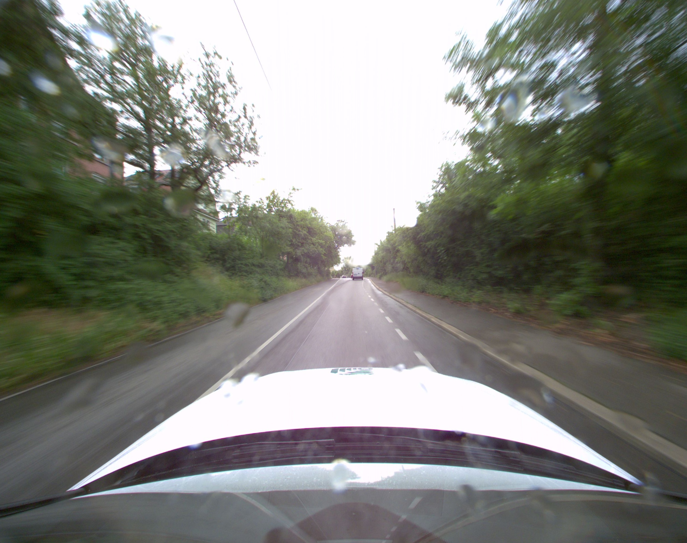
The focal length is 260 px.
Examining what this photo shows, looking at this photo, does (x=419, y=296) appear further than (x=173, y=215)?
Yes

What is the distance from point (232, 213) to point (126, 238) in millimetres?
8890

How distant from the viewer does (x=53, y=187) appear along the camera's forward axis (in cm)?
583

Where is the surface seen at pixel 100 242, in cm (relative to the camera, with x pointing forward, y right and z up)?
(758, -731, 81)

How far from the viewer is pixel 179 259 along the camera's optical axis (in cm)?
1114

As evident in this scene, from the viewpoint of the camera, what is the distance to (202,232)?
11498 mm

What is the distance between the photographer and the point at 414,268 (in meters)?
19.6

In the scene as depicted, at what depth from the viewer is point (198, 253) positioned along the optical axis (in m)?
10.7

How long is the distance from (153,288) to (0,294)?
2924mm

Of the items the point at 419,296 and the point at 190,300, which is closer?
the point at 190,300

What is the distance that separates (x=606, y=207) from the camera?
5.51 m

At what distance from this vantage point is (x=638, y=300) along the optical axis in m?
4.77

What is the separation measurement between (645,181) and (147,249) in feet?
45.8

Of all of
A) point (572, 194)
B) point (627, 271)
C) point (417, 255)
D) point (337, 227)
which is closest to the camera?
point (627, 271)

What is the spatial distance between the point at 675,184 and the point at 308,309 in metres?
10.5

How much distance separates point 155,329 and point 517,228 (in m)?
11.2

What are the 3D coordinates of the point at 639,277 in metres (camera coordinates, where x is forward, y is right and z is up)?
(5.26, 5.96, -0.16)

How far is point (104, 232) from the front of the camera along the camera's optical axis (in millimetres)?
8313

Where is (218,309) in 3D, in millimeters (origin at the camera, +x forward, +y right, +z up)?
(10709, -5417, -1610)

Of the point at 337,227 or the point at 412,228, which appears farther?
the point at 337,227

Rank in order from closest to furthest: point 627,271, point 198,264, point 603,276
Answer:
1. point 627,271
2. point 603,276
3. point 198,264

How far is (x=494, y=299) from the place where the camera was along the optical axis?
868 centimetres

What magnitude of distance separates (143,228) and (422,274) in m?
15.5
